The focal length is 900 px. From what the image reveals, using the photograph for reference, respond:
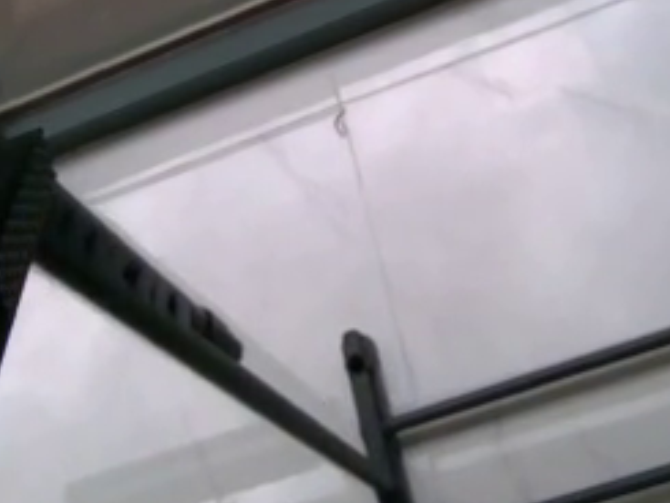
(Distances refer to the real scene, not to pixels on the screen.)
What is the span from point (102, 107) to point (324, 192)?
0.361m

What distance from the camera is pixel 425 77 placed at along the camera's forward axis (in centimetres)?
116.8

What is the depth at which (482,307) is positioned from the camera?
104.8cm

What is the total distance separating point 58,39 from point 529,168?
0.654 m

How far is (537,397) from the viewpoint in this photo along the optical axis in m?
0.997

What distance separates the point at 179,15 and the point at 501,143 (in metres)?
0.477

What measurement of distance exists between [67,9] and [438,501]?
0.773 metres

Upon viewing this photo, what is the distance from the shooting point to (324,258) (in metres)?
1.129

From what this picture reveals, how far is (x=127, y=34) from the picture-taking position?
1.218 meters

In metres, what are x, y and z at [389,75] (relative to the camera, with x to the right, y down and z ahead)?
(0.071, -0.238, 1.186)

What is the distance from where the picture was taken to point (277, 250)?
1.153 meters

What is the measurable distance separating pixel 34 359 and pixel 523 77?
75.0 centimetres

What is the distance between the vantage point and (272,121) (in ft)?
3.996

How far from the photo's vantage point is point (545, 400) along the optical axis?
0.994m

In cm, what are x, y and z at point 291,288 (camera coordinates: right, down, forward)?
(-5.7, 4.4, 113.1)

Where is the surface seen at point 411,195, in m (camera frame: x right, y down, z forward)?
(0.094, -0.072, 1.120)

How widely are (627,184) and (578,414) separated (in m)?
0.271

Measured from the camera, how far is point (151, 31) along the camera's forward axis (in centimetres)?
122.4
